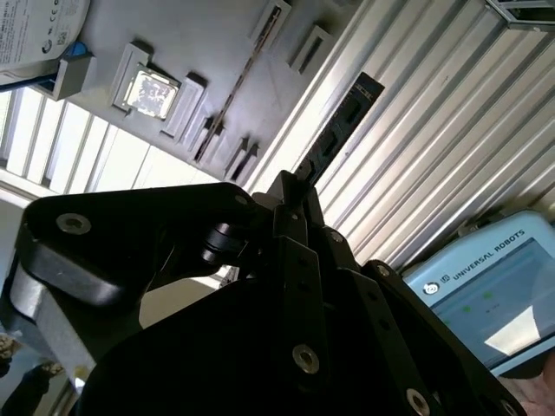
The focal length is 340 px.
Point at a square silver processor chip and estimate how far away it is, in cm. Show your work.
Location: (151, 91)
Opposite edges: (142, 113), (160, 74)
Size in the image = √((160 − 142)² + (113 − 74)²) = 43 px
Real size ≈ 3.5 cm
Depth = focal length × real size / size in the image = 340 × 3.5 / 43 = 27.7 cm
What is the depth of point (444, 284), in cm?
35.9
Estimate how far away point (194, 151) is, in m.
0.288
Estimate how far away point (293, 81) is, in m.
0.285
